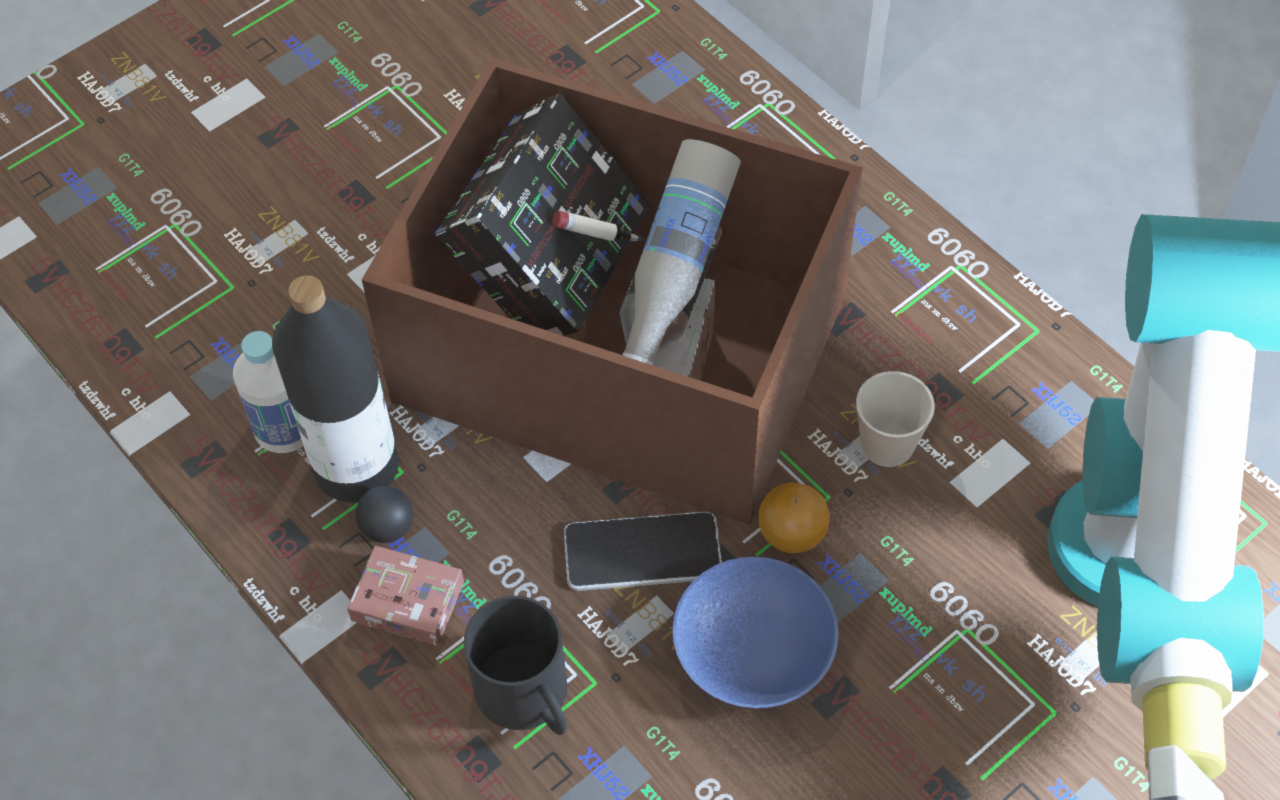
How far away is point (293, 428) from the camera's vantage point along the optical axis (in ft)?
6.22

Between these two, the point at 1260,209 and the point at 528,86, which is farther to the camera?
the point at 1260,209

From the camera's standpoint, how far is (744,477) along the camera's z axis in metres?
1.80

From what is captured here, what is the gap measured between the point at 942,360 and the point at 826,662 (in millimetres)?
390

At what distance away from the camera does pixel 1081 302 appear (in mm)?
3048

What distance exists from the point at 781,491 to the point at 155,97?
906 millimetres

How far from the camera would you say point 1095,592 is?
1.80 metres

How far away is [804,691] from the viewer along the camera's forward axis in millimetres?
1737

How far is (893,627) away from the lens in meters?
1.81

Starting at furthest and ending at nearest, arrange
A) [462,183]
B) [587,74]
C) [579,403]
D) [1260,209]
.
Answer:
[1260,209] > [587,74] > [462,183] > [579,403]

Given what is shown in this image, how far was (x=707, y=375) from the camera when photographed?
196.7cm

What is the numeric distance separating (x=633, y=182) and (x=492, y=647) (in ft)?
1.72

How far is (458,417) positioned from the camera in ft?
6.32

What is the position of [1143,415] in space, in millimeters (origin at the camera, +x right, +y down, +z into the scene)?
(439, 14, 1632)

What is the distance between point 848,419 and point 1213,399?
0.48 metres

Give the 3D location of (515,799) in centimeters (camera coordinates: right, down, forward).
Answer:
(-11.5, 36.9, 172.7)
